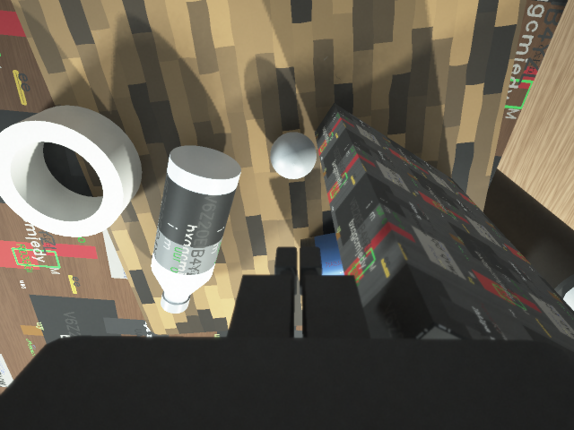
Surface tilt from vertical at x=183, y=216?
Around 79 deg.
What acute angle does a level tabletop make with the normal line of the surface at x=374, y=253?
Around 0 deg.
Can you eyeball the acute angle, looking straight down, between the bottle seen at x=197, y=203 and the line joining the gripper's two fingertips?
Around 71 deg.
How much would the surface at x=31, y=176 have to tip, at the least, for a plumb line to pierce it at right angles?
Around 90 deg.
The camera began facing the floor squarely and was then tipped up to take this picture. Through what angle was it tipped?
Around 31 deg.
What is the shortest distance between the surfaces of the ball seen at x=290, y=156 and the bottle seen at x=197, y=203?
Around 28 mm.
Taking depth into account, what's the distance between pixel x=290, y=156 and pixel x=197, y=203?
Around 88 mm.
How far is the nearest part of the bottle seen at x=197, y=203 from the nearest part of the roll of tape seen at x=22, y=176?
Around 30 mm.
